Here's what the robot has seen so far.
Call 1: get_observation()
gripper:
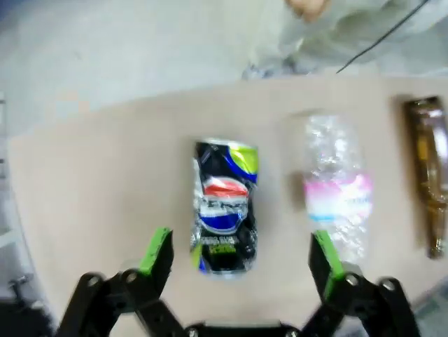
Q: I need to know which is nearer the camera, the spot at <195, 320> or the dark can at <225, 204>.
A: The dark can at <225, 204>
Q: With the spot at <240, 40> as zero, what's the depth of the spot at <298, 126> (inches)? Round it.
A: -30 in
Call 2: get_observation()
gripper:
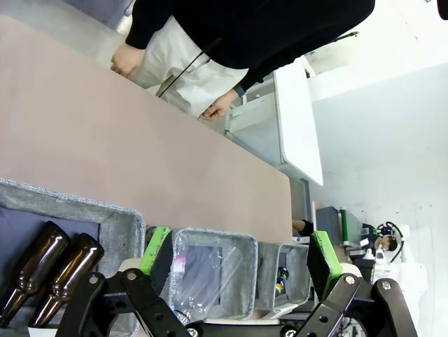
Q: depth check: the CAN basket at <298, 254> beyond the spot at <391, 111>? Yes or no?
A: No
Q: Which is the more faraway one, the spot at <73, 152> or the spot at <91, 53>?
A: The spot at <91, 53>
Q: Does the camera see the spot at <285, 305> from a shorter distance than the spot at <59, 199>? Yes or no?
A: No
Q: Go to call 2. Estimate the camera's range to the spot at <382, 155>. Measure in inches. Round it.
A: 112 in
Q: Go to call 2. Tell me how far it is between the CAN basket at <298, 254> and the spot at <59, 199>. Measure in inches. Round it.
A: 34 in
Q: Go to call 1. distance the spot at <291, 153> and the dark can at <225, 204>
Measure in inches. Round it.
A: 3 in
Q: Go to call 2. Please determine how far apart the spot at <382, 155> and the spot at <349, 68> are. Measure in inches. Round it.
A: 60 in
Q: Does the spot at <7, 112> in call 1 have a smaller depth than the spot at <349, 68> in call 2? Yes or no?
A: Yes
